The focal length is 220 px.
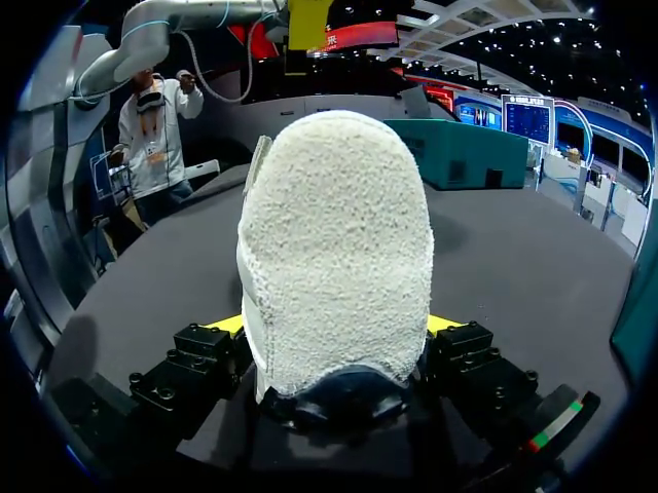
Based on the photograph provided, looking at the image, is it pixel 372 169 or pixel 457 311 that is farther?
pixel 457 311

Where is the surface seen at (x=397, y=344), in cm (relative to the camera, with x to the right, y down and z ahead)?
(2.2, 3.6, 6.4)

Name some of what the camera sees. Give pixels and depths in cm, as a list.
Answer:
- shoe (334, 236): 6.1 cm

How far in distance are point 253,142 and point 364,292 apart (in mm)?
2666

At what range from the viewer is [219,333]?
0.078m

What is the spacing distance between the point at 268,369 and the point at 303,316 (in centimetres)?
2.5

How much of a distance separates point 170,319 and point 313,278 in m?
0.176

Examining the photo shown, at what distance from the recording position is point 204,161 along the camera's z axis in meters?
2.272

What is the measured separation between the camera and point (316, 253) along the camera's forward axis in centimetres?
6.1

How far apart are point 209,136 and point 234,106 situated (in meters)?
0.481

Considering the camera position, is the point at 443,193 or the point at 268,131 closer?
the point at 443,193

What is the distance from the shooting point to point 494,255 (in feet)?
0.636

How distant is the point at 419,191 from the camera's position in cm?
6.5

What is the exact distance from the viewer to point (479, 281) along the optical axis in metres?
0.164

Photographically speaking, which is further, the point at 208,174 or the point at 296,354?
the point at 208,174

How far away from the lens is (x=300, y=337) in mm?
61

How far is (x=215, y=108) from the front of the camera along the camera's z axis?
202.7 cm

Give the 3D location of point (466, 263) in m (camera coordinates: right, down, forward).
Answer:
(0.137, 0.026, 0.190)
